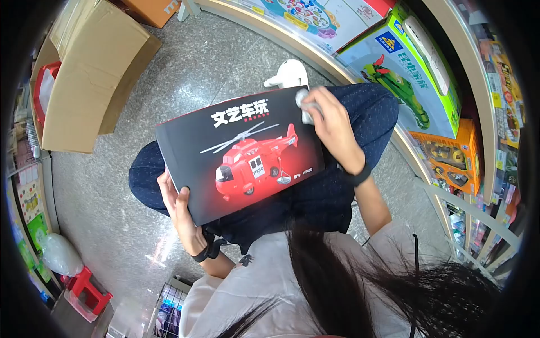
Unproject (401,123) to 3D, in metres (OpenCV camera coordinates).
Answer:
(0.406, -0.132, 0.398)

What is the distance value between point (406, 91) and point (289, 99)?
0.923ft

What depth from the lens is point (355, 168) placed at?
0.261m

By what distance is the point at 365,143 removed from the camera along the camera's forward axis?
1.092 feet

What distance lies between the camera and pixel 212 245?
299 millimetres

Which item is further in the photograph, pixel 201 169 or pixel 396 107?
pixel 396 107

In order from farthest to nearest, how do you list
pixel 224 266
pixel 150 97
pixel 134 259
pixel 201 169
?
pixel 134 259
pixel 150 97
pixel 224 266
pixel 201 169

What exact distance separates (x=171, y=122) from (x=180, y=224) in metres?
0.164

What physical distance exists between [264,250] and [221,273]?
4.89 inches

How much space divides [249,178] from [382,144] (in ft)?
1.006

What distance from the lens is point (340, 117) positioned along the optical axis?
244 mm

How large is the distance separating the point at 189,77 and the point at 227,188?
406 mm

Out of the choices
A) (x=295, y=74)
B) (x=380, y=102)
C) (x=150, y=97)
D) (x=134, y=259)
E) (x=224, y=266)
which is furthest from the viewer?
(x=134, y=259)

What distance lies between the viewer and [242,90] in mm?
484

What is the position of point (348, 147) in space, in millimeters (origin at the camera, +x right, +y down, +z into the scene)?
(129, -30, 257)

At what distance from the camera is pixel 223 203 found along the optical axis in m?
0.282

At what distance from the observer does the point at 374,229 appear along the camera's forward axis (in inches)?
12.02

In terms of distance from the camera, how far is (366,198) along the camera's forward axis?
0.286 meters

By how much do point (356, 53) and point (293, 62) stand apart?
166 millimetres

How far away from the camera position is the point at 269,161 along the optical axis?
0.988 feet

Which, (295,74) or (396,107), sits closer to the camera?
(396,107)

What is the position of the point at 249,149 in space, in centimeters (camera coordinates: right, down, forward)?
(-3.1, -2.9, 28.1)

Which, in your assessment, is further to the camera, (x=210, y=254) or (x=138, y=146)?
(x=138, y=146)
